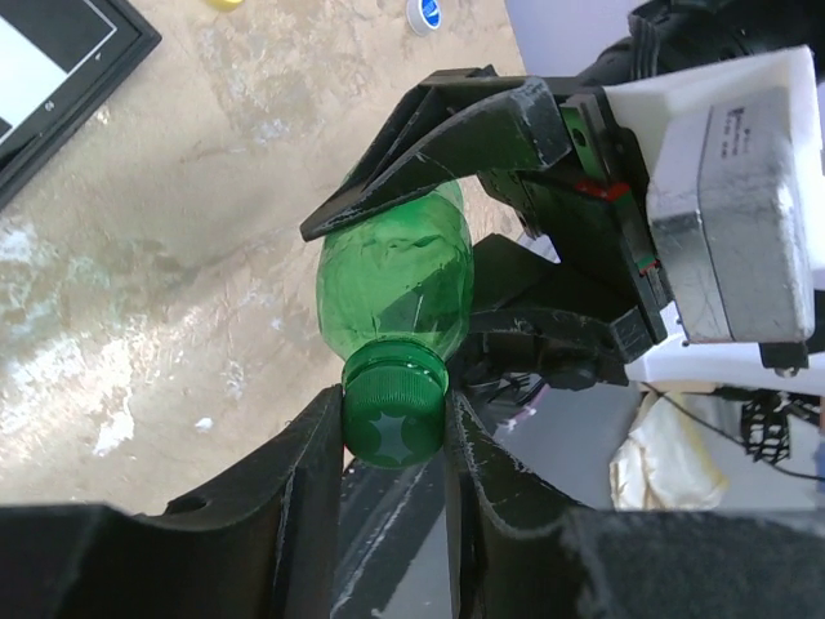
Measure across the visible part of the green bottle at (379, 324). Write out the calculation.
True size ≈ 5.2 cm
Edge pixels: (320, 324), (467, 324)
Size in the image = 467 − 320 = 147 px
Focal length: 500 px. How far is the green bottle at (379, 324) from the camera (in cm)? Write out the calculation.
Depth = focal length × true size ÷ size in the image = 500 × 5.2 ÷ 147 = 17.7 cm
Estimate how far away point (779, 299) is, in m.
0.097
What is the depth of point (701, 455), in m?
0.785
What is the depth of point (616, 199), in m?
0.146
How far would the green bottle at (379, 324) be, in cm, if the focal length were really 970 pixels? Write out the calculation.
Depth = focal length × true size ÷ size in the image = 970 × 5.2 ÷ 147 = 34.3 cm
